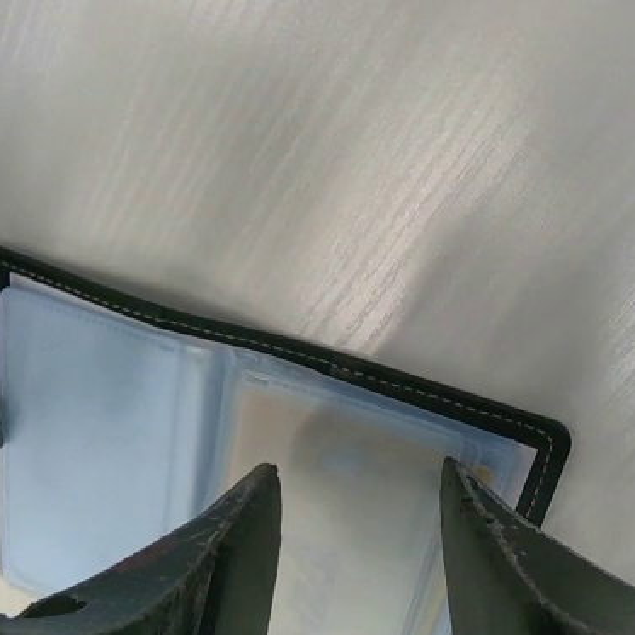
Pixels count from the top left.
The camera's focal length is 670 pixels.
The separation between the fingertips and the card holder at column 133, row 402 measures 2.6 in.
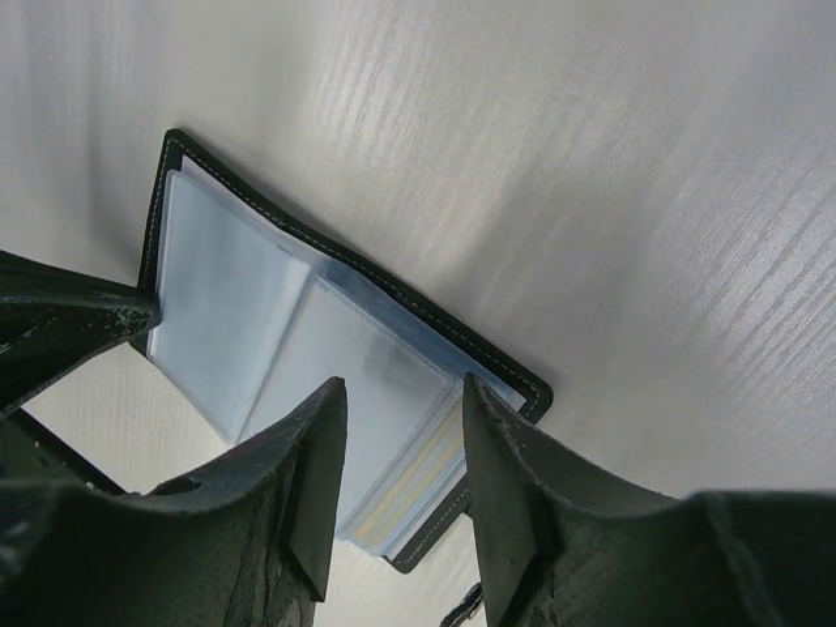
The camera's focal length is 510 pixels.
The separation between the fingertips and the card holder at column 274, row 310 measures 2.2 in.
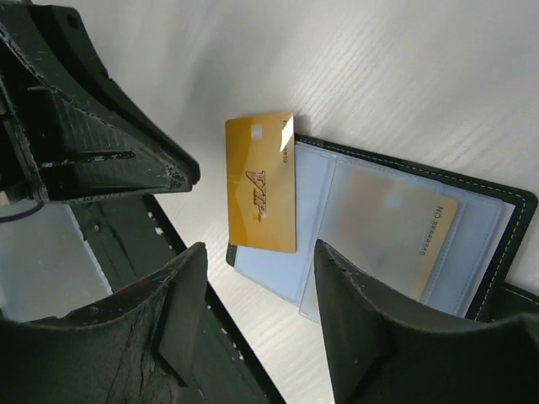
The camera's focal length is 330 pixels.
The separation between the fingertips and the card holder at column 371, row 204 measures 2.5 in.
